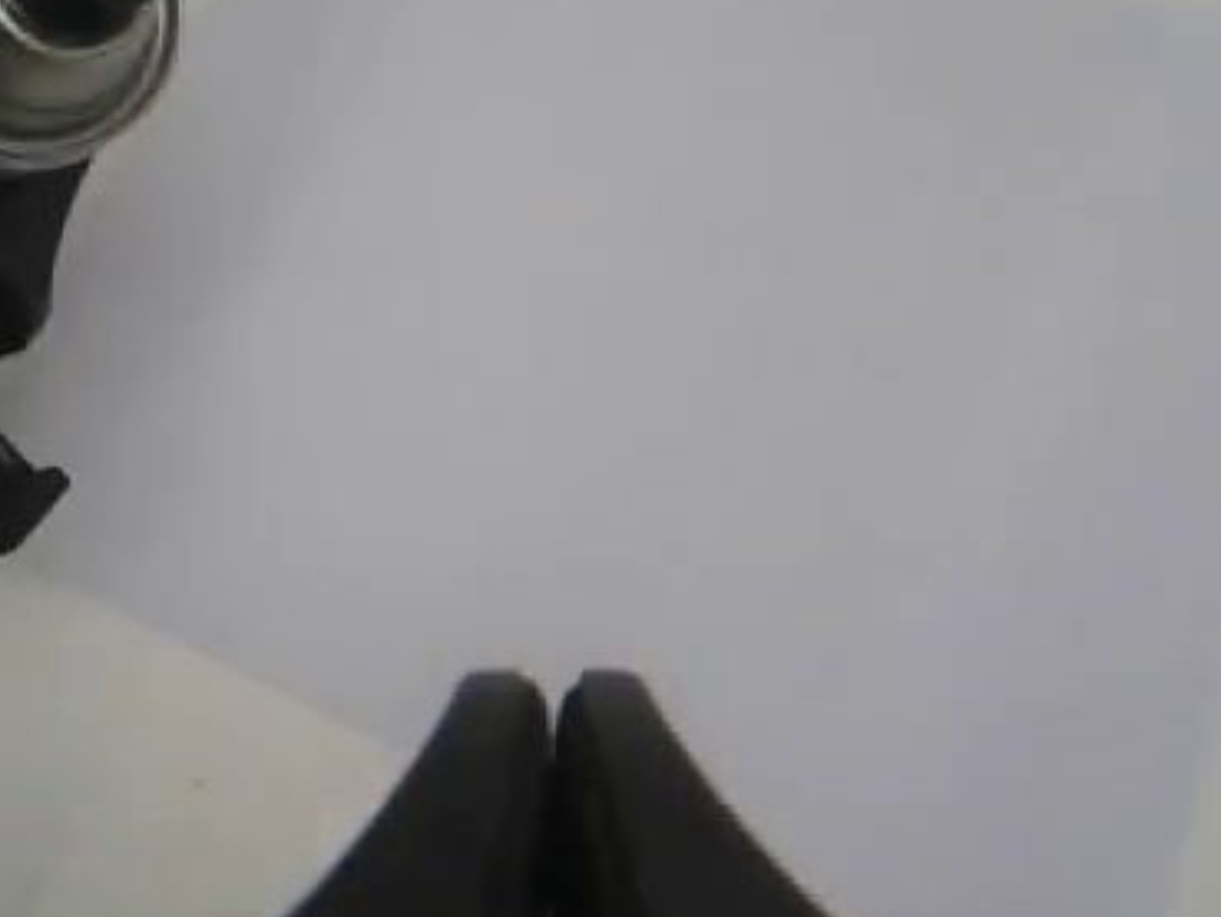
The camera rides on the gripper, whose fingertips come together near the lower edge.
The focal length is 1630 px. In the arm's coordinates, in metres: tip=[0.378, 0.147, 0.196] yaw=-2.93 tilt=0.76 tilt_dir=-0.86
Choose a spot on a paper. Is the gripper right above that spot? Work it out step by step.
Paper: pixel (828, 336)
Where the gripper would land: (970, 912)
Gap right in the picture ≈ -0.025 m
Gap up in the picture ≈ 0.122 m
Picture right, in the arm's axes = (cos(yaw), sin(yaw)) = (cos(-2.93), sin(-2.93)) = (-0.978, -0.210)
Picture up, in the arm's axes = (-sin(yaw), cos(yaw)) = (0.210, -0.978)
Move = gap right × picture right + gap up × picture up = -0.025 × (-0.978, -0.210) + 0.122 × (0.210, -0.978) = (0.050, -0.114) m
New position = tip + move = (0.378, 0.147) + (0.050, -0.114) = (0.428, 0.033) m
Length of the move = √(0.050² + (-0.114)²) = 0.124 m
Lined up (within 0.02 m)? 0.124 ≥ 0.02, so no
